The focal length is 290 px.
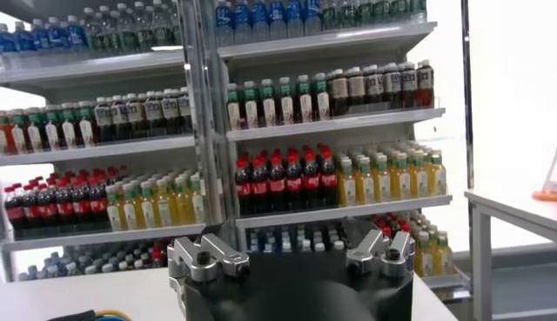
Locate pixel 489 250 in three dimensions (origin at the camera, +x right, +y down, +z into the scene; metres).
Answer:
(0.713, 0.297, 0.980)

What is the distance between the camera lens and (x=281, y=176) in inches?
46.05

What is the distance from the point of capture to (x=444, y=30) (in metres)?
1.459

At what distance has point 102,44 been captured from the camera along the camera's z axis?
46.93 inches

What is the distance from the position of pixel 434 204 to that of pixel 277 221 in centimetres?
63.2

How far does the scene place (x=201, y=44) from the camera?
1.023 meters

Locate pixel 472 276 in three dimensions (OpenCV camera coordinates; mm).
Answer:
(683, 404, 1025)

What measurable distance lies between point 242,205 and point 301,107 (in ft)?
1.513

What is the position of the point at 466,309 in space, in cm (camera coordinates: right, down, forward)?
(75.0, 58.6, 115.7)

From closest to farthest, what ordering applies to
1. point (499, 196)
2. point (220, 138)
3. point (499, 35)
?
1. point (499, 196)
2. point (220, 138)
3. point (499, 35)

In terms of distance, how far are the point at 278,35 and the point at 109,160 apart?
1046 mm

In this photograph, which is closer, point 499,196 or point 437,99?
point 499,196

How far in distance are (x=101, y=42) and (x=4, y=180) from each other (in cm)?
130.1

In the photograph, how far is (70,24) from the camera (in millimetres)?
1179

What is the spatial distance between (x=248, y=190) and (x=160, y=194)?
366mm

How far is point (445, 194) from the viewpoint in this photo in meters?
1.152

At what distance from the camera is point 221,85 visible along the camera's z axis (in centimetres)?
114.0

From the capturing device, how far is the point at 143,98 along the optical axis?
3.911ft

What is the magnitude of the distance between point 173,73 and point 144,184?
530mm

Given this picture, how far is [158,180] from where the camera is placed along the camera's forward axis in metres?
1.190

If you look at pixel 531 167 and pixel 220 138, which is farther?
pixel 531 167

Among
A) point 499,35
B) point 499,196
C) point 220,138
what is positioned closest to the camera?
point 499,196

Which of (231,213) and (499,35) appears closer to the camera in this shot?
(231,213)
